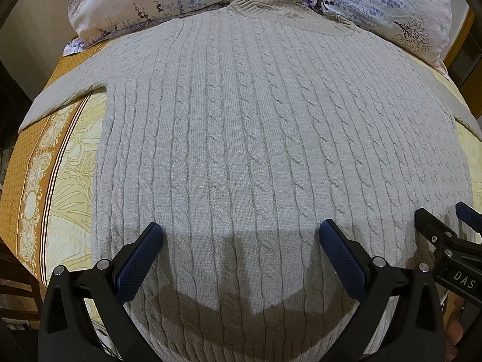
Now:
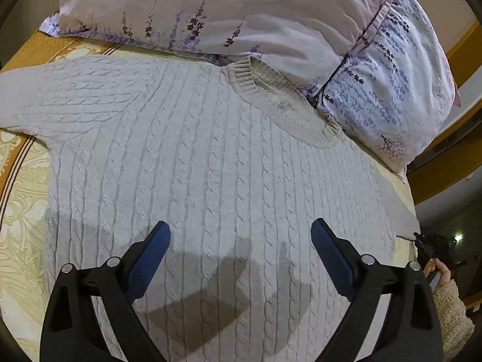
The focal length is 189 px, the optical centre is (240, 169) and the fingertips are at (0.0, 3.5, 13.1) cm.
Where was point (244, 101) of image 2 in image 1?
[253, 19]
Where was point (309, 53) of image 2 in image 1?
out of view
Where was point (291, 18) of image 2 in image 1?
out of view
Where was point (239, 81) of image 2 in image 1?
[244, 9]
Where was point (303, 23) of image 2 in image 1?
out of view
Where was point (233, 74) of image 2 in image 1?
[237, 7]
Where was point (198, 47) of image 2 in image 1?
[202, 2]
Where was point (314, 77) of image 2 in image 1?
out of view
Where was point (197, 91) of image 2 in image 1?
[212, 23]
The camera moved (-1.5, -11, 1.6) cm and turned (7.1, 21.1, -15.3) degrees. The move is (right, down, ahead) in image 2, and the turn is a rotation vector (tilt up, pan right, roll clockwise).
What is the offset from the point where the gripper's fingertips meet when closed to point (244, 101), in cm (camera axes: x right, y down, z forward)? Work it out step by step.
Same point in image 1: (253, 19)
Lens distortion: too large to triangulate
Depth by eye ≈ 23.9 cm
Right of the camera ≈ 0.5 cm
Down from the camera ≈ -9.0 cm
From the fingertips = (right, down, depth) − fingertips = (0.5, -9.0, 23.9) − (0.0, 3.5, 13.1) = (0.5, -12.5, 10.8) cm
Between the fingers? no
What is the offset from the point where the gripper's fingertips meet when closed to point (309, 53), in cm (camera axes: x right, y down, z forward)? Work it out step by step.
Same point in image 1: out of view, so can't triangulate
Depth by eye ≈ 23.1 cm
Right of the camera ≈ 10.5 cm
Down from the camera ≈ -17.5 cm
From the fingertips = (right, down, depth) − fingertips = (10.5, -17.5, 23.1) − (0.0, 3.5, 13.1) = (10.5, -21.0, 10.0) cm
Between the fingers? no
